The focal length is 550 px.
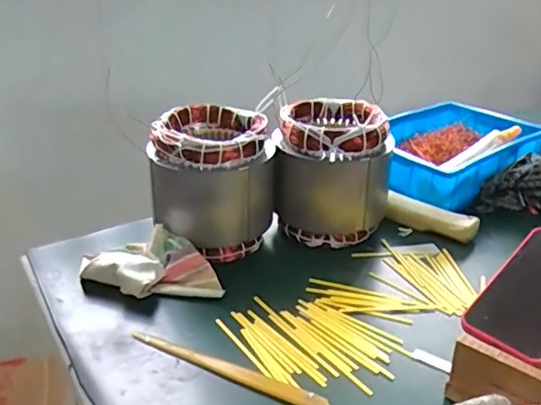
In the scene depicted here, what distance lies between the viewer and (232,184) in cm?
63.3

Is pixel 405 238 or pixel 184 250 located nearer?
pixel 184 250

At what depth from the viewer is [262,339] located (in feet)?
1.850

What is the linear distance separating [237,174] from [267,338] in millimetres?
187

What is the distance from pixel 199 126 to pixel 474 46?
3.834 ft

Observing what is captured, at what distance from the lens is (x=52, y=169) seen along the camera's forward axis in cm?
131.1

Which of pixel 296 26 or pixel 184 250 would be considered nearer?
pixel 184 250

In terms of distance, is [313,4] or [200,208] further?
[313,4]

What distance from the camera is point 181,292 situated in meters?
0.622

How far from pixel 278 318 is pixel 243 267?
4.52 inches

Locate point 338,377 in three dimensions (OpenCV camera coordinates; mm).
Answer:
(65, 167, 522)

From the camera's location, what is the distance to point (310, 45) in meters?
1.415

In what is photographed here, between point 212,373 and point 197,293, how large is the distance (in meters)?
0.111

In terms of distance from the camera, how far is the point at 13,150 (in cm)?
135.4

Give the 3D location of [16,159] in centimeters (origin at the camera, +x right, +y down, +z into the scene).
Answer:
(-64.4, -10.8, 139.5)

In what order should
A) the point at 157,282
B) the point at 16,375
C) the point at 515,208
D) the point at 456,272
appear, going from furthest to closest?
the point at 16,375 > the point at 515,208 > the point at 456,272 > the point at 157,282

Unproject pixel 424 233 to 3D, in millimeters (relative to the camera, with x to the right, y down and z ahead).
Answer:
(211, 43, 751)

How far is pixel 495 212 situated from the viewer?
80.6 centimetres

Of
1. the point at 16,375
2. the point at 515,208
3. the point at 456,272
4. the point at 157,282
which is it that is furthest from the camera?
the point at 16,375

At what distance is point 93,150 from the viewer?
125.0cm

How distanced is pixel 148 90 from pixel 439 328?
1.015 m

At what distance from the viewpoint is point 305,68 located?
1.436 metres

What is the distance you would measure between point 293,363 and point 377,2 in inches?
45.25
